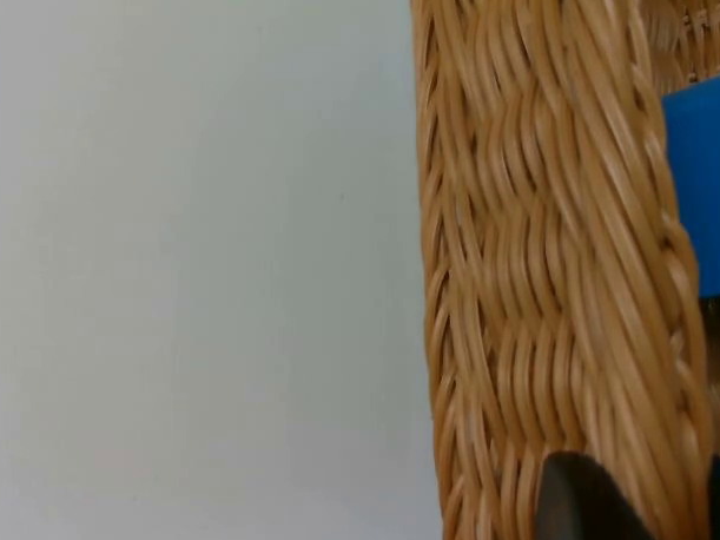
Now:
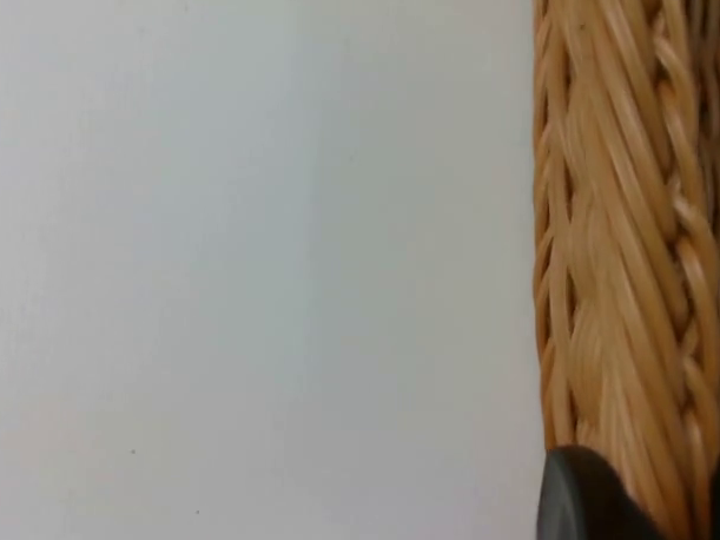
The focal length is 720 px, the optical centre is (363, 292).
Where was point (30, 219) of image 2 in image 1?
out of view
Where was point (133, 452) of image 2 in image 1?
out of view
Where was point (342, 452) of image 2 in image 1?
out of view
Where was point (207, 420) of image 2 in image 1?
out of view
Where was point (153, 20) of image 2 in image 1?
out of view
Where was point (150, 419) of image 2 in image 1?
out of view
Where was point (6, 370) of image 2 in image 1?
out of view
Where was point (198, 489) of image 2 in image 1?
out of view
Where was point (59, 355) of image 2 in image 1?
out of view
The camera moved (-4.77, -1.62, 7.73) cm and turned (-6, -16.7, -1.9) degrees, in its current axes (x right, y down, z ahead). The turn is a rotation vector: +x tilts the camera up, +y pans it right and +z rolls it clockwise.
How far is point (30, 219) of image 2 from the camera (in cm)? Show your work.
Match in image 1: out of view, so can't triangulate
Estimated depth ≈ 15.7 cm
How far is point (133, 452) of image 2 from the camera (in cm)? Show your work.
Match in image 1: out of view, so can't triangulate
Estimated depth ≈ 15.7 cm
